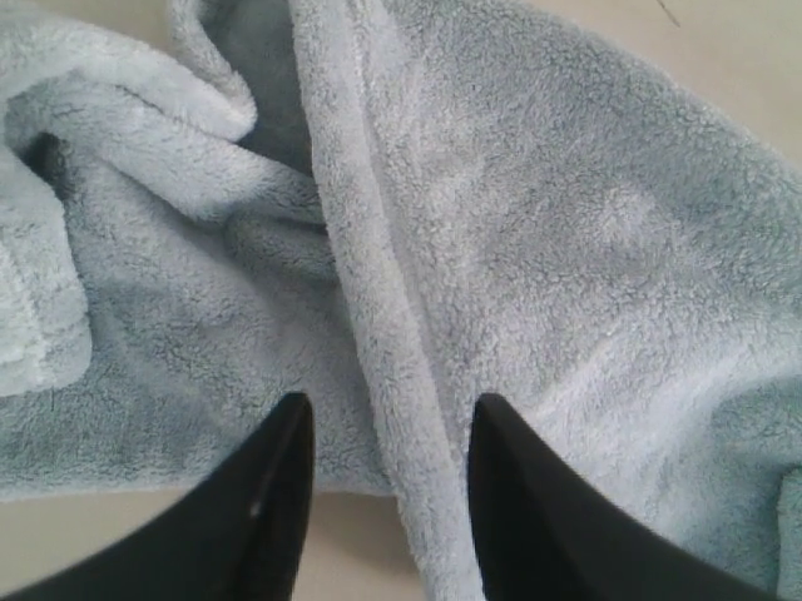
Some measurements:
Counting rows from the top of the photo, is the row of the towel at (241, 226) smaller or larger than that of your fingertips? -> smaller
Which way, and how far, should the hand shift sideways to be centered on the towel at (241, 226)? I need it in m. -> 0.053 m left
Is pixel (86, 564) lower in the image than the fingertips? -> yes
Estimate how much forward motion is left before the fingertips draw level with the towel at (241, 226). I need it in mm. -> about 106 mm
